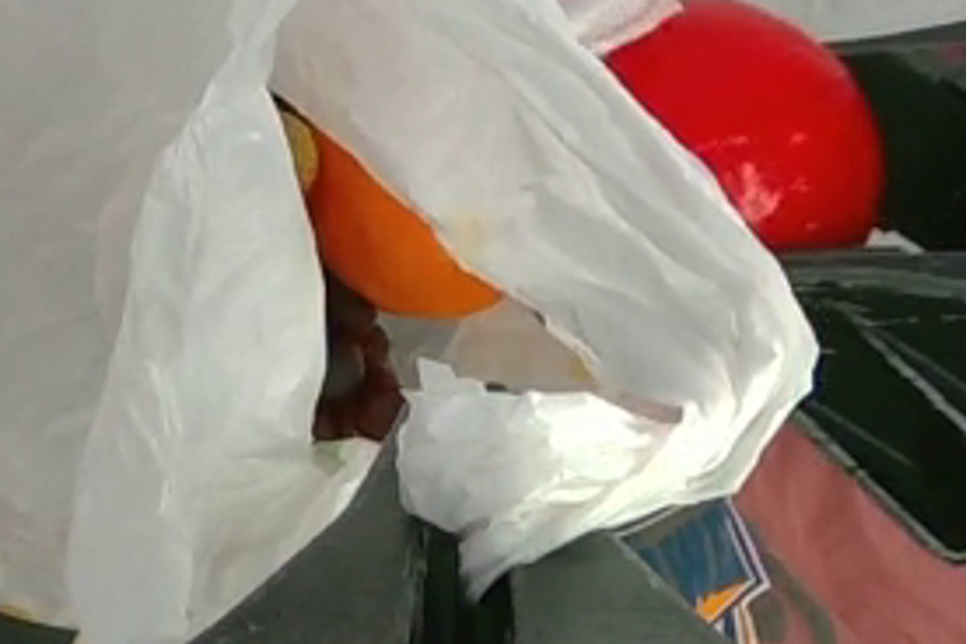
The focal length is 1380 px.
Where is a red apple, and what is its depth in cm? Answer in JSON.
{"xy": [740, 85], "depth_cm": 26.1}
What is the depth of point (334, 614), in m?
0.09
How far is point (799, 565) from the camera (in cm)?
61.7
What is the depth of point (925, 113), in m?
0.31
